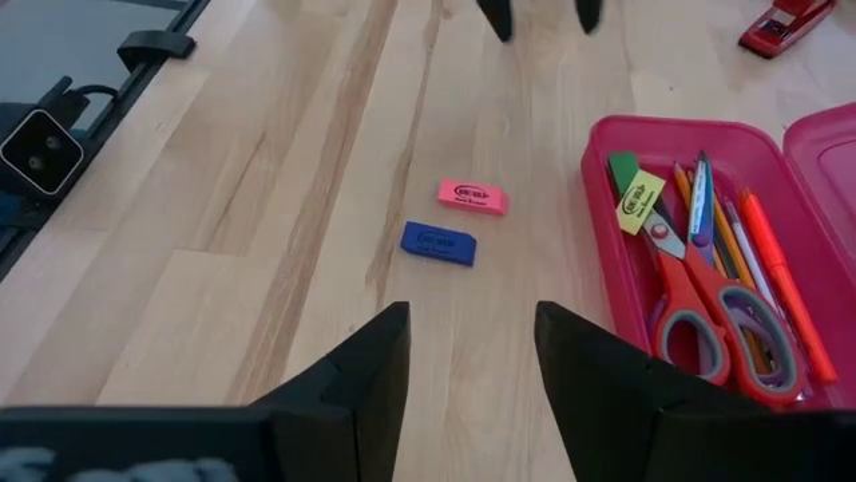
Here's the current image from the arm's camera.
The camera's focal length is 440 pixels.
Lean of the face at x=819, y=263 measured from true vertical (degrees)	18 degrees
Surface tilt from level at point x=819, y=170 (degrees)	11 degrees
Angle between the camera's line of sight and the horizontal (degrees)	58 degrees
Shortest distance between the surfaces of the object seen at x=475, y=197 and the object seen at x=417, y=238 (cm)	2.3 cm
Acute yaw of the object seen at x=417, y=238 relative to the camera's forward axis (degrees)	82 degrees
